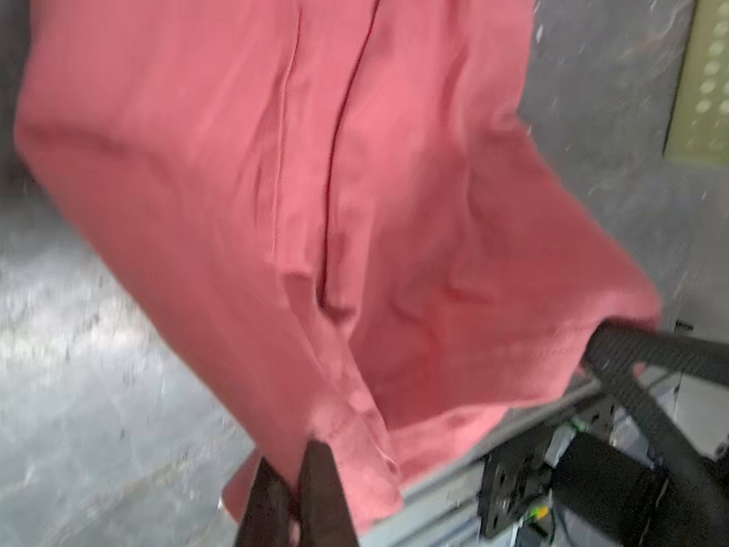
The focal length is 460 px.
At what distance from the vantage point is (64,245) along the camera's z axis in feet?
0.466

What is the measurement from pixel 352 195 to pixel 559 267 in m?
0.085

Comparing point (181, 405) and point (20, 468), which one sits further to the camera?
point (181, 405)

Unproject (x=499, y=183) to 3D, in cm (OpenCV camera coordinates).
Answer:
(6.2, -4.1, 22.6)

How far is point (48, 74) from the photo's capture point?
0.117 metres

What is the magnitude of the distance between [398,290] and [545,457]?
26.7 centimetres

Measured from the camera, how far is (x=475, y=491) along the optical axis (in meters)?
0.372

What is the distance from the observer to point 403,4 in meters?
0.189

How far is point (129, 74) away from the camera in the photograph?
0.427ft

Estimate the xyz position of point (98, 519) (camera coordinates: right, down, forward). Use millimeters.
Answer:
(-106, 90, 178)

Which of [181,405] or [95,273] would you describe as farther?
[181,405]

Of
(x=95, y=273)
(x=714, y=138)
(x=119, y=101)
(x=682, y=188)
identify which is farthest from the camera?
(x=682, y=188)

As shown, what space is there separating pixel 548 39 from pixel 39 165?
0.293 meters

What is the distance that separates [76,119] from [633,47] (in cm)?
39.8

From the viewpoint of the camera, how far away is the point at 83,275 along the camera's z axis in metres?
0.149

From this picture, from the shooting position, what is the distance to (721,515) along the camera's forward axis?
0.558 feet

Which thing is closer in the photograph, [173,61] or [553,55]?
[173,61]

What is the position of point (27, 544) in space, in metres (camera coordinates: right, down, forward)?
(-0.123, 0.092, 0.162)

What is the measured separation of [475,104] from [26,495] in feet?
0.805

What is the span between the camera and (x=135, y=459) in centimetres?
18.2

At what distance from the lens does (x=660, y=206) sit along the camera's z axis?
47.7 cm

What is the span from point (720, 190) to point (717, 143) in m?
0.193

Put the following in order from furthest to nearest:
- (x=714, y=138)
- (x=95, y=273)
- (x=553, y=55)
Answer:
(x=714, y=138) > (x=553, y=55) > (x=95, y=273)
